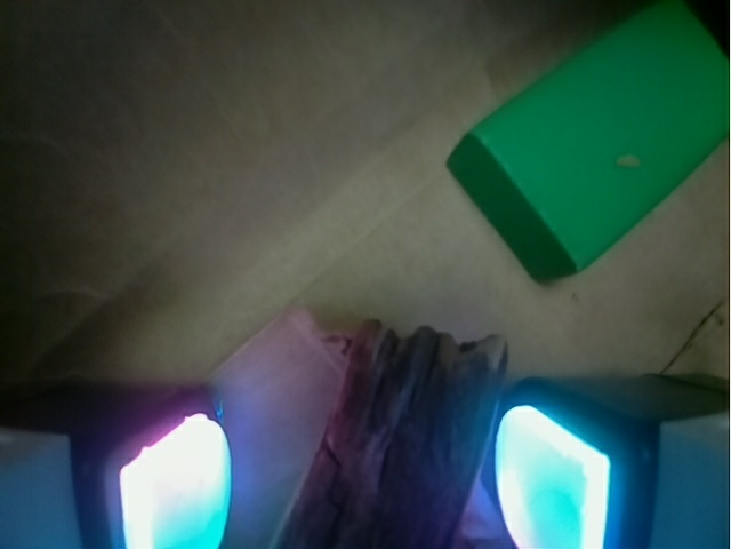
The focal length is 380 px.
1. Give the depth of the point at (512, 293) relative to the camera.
The point at (512, 293) lies at roughly 3.0 inches from the camera.
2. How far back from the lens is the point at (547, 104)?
The z-distance from the camera to the point at (547, 104) is 2.6 inches.
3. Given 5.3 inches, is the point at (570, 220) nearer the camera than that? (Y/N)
Y
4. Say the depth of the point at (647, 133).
The depth of the point at (647, 133) is 2.6 inches.
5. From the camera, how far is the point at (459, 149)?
The point at (459, 149) is at a depth of 2.9 inches.
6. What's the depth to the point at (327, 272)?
Seen from the camera, the point at (327, 272) lies at a depth of 3.1 inches.
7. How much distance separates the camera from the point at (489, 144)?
From the viewpoint of this photo, the point at (489, 144) is 2.6 inches away.
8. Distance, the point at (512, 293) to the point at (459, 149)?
The point at (459, 149) lies at a distance from the point at (512, 293) of about 1.2 inches.
